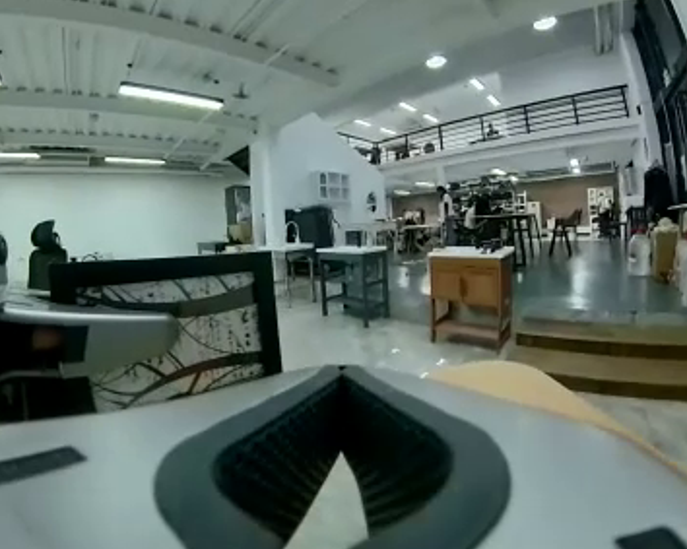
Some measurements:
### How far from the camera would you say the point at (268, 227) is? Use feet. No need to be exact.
about 14 ft

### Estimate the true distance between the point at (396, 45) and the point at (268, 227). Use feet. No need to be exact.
about 10 ft

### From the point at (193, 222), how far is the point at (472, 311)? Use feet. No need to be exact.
about 17 ft

